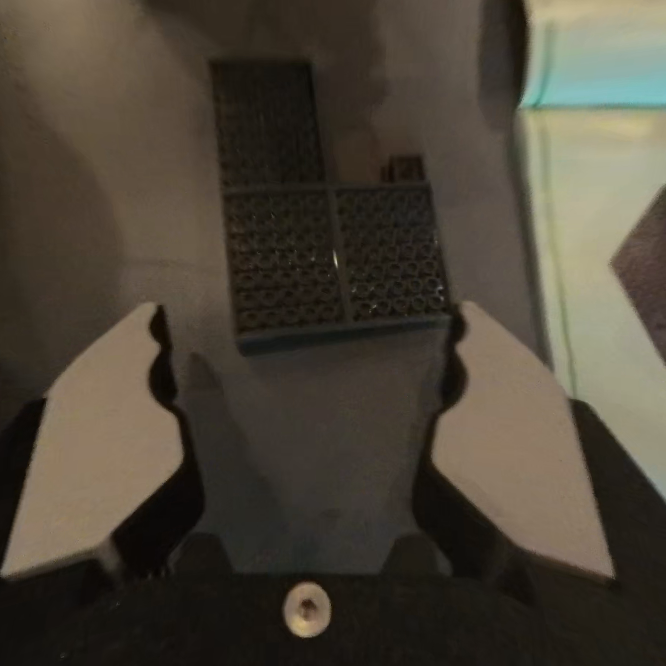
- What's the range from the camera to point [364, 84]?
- approximately 0.200 meters
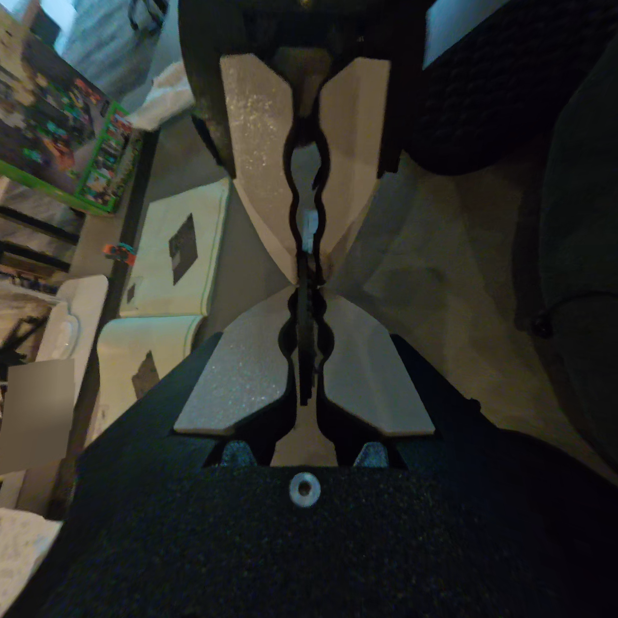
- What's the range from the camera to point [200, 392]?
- approximately 0.072 meters
